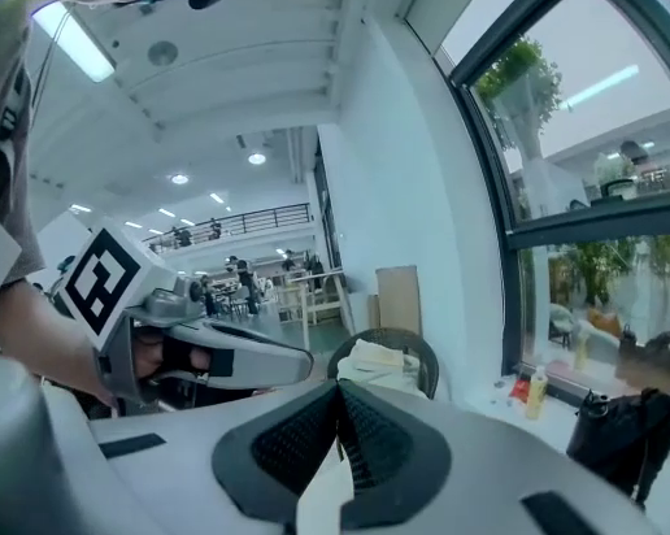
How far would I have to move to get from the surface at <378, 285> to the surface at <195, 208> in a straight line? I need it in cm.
~640 centimeters

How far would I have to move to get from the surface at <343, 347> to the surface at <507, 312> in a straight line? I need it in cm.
~84 centimeters

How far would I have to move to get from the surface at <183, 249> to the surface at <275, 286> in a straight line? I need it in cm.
~438 centimeters

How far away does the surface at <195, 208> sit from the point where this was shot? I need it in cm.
Estimated at 539 centimeters.

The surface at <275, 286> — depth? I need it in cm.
Its depth is about 347 centimeters.

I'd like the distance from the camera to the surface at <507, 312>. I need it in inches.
Its depth is about 27 inches.

